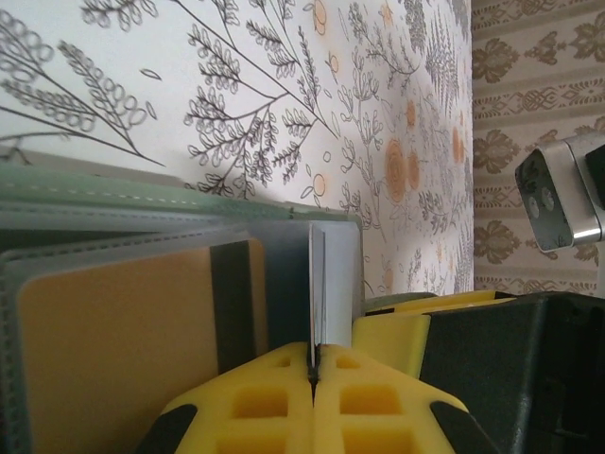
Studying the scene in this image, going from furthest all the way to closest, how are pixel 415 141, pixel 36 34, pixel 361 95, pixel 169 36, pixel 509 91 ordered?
pixel 509 91 > pixel 415 141 > pixel 361 95 > pixel 169 36 > pixel 36 34

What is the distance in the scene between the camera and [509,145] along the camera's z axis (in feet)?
1.832

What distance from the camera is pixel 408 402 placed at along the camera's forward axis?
0.206 feet

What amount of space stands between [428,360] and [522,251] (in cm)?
51.6

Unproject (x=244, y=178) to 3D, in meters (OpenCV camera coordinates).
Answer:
(-0.018, -0.014, 0.108)

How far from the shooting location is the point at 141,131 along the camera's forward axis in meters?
0.079

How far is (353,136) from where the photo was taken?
173 mm

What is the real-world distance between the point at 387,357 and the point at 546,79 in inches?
22.67

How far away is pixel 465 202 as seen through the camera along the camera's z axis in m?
0.462

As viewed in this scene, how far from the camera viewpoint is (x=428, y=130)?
29.9cm

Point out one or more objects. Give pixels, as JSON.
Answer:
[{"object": "thin card", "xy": [317, 284]}]

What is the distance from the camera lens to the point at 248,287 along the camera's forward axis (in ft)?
0.299

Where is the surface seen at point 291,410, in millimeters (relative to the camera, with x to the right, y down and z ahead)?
(-2, 31, 61)

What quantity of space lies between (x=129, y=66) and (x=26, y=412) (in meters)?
0.065

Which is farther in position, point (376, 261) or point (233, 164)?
point (376, 261)

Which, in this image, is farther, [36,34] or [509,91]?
[509,91]

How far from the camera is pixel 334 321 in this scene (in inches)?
5.16
